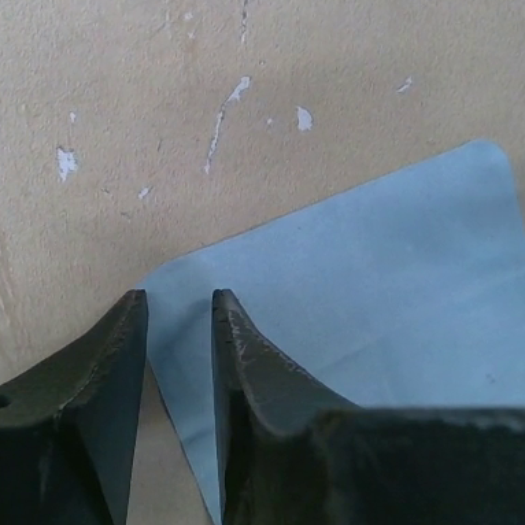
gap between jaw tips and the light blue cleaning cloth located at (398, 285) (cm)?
about 7 centimetres

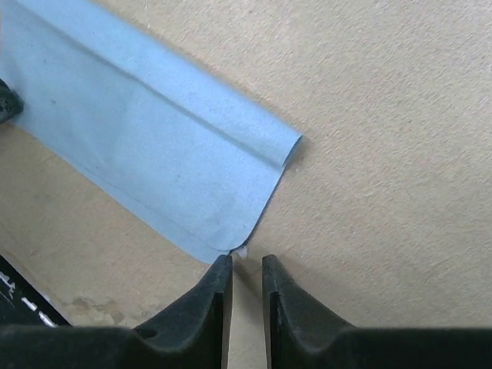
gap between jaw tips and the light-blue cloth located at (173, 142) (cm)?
about 6 centimetres

